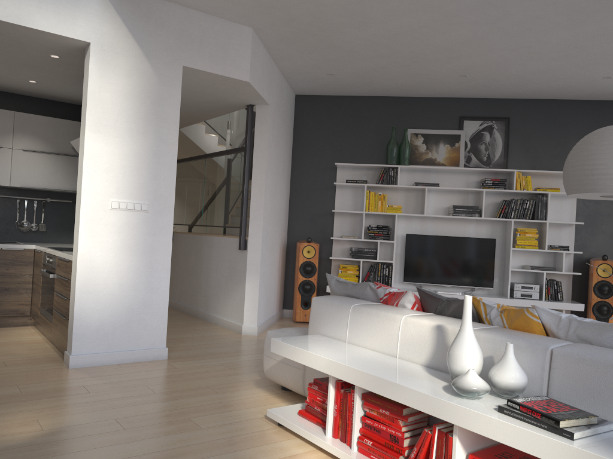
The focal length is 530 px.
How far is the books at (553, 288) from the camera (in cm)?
644.7
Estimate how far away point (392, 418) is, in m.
2.542
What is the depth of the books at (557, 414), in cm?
191.7
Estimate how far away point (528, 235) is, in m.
6.532
